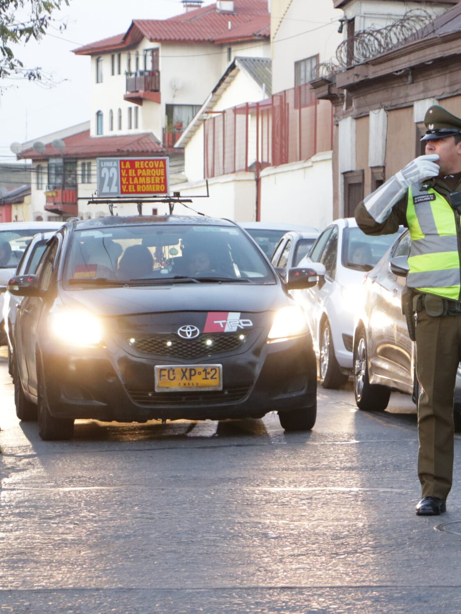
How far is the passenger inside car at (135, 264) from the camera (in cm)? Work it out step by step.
Edge pixels: (118, 262), (153, 262)
Actual span ≈ 24.9 cm
Apparent span = 153 - 118 = 35 px
Focal length ≈ 3090 px
Distance = focal length * actual span / apparent span = 3090 * 24.9 / 35 = 2198.3 cm
